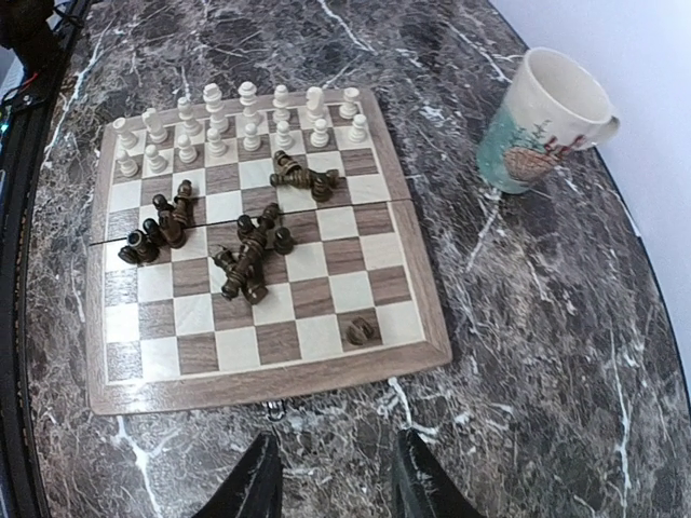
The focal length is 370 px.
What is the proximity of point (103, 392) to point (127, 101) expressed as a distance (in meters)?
0.323

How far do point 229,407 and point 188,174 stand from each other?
0.201 meters

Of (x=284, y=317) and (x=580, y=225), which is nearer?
(x=284, y=317)

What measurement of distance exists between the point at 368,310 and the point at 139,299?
0.591ft

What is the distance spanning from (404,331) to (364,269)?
0.191 ft

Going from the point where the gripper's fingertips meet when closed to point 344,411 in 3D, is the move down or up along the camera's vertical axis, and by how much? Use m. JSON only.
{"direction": "down", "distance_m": 0.067}

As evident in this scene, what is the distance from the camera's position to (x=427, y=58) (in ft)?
1.420

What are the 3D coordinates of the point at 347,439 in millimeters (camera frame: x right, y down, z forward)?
(9, 140, 266)

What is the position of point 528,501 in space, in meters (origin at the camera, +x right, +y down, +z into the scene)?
(0.174, 0.218, 0.254)

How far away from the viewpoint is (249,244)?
26.5 cm

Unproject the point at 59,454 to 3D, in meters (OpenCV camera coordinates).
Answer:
(-0.239, 0.169, 0.228)

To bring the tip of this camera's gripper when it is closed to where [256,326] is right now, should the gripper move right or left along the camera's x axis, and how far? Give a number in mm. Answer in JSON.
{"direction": "left", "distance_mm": 59}

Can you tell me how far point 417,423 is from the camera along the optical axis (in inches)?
10.83

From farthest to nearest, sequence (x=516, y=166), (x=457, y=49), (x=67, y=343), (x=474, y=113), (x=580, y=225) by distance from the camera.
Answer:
(x=457, y=49) > (x=474, y=113) > (x=580, y=225) > (x=516, y=166) > (x=67, y=343)

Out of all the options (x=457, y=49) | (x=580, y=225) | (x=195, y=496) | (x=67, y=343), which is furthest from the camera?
(x=457, y=49)

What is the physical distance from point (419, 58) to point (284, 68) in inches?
7.02

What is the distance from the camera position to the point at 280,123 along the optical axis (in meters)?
0.304

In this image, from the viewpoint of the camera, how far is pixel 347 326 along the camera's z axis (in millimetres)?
274

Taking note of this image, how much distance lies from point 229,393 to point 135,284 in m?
0.115

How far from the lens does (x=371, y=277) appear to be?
28.9cm

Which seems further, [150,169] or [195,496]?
[150,169]

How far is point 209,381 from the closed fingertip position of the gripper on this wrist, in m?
0.184

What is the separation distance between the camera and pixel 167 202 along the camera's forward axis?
273mm

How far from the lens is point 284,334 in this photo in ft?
0.877

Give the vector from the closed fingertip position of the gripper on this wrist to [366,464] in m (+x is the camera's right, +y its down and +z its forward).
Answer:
(0.024, 0.109, 0.166)

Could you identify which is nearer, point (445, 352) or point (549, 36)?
point (445, 352)

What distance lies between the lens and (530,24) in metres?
0.484
